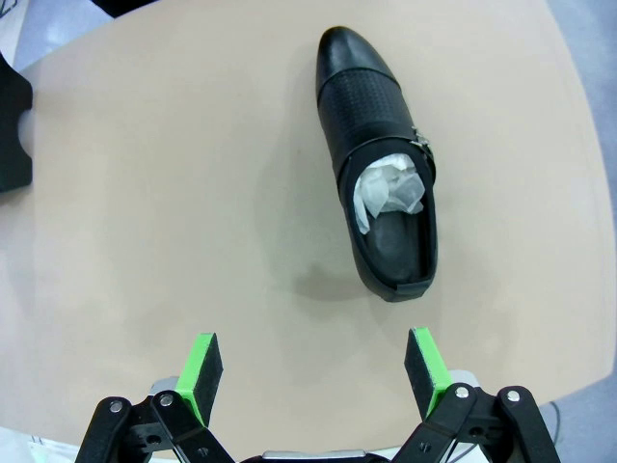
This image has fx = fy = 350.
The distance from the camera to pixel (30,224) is 375mm.
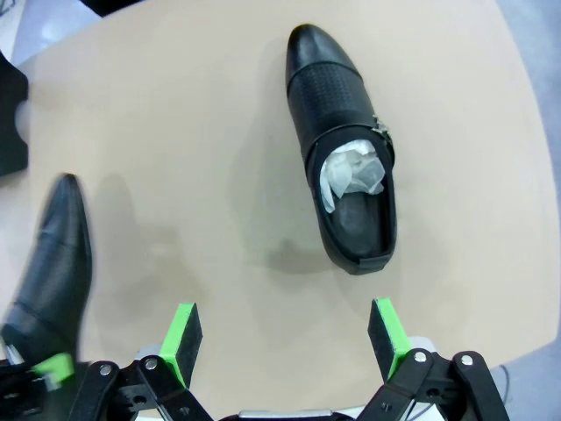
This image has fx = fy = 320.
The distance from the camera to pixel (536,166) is 324mm.
